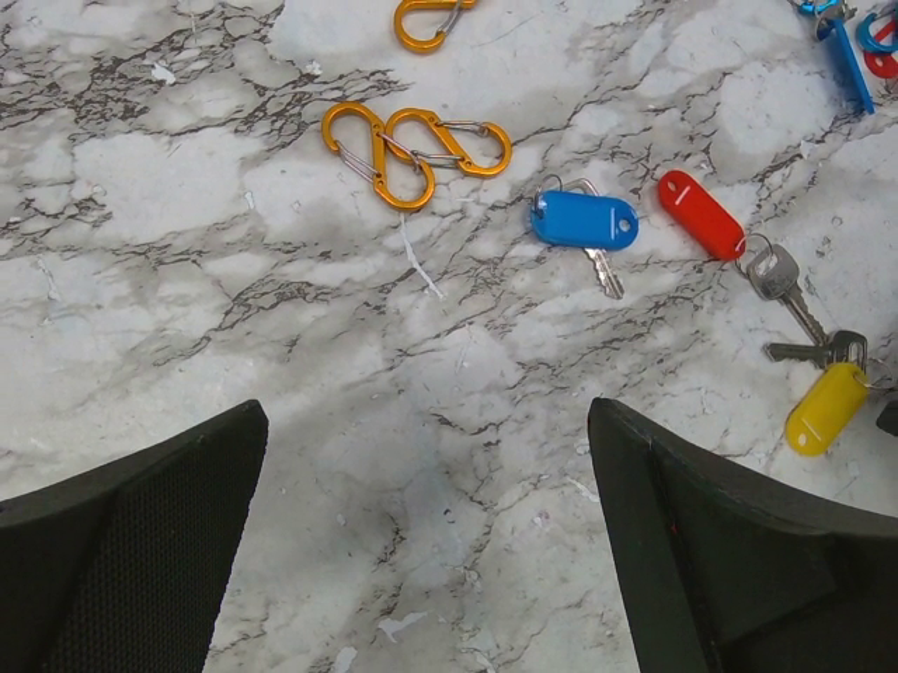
Listing the red-tagged key at pixel (688, 199) and the orange clip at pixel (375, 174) by position from left to right, someone accidentally reversed the order. Which ended up last, the orange clip or the red-tagged key at pixel (688, 199)?
The orange clip
Which side of the image centre has room free of the yellow-tagged key at pixel (836, 396), left or right?
Left
If this photo were printed on clear film and viewed from the front, would the red-tagged key at pixel (688, 199) be on the right or left of the yellow-tagged key at pixel (836, 396)?
Left
Which piece, left or right, would the glossy blue-tagged key at pixel (566, 218) land in if the picture were sliced top to bottom at a point between the glossy blue-tagged key at pixel (566, 218) and the orange clip?
Right
